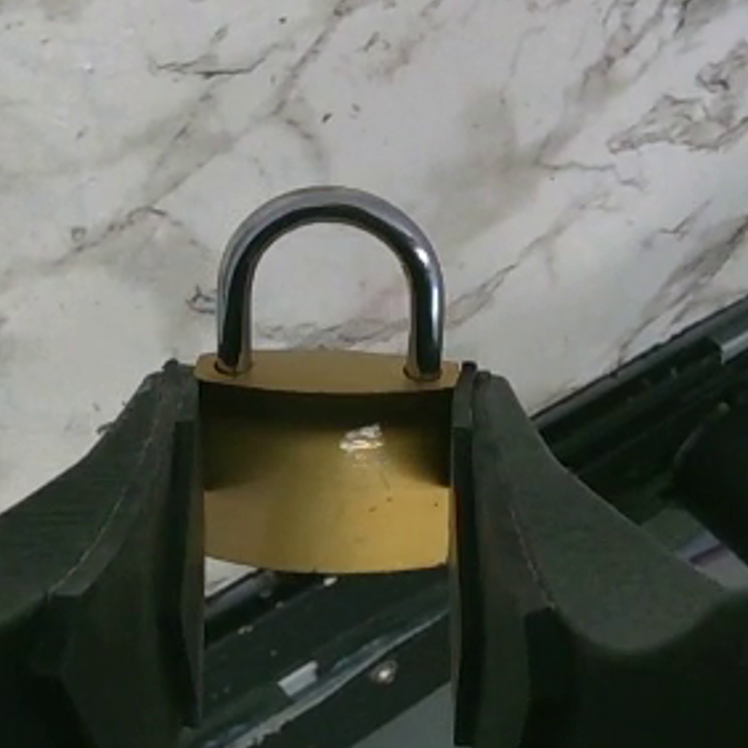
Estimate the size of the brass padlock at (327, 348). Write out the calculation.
Real size ~ 5.5 cm
Edge pixels: (327, 189), (327, 571)
Size in pixels = 571 - 189 = 382 px
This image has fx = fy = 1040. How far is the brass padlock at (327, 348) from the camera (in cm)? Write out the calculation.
Depth = focal length * real size / size in pixels = 1040 * 5.5 / 382 = 15.0 cm
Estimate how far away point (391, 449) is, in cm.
14.5
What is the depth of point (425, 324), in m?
0.14
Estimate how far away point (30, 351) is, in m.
0.27
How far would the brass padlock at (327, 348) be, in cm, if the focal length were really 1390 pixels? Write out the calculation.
Depth = focal length * real size / size in pixels = 1390 * 5.5 / 382 = 20.0 cm
